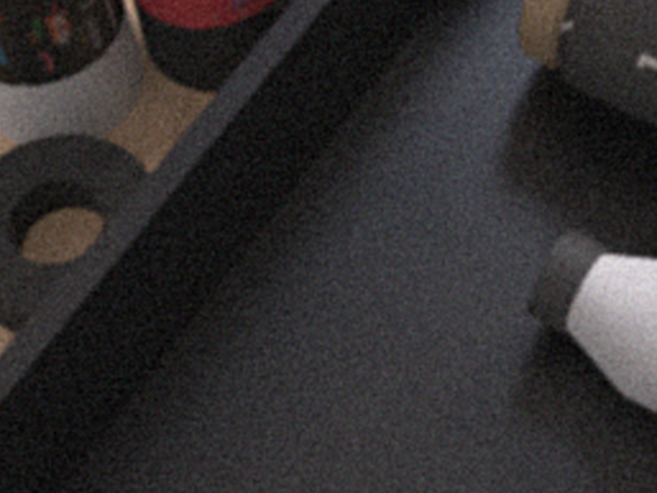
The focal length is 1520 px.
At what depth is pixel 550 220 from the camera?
0.514 metres

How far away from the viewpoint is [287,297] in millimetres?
508

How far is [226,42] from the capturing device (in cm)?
52.7

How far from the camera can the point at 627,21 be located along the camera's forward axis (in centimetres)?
48.1

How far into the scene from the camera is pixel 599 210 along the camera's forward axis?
1.689ft

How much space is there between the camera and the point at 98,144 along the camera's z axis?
52.4cm
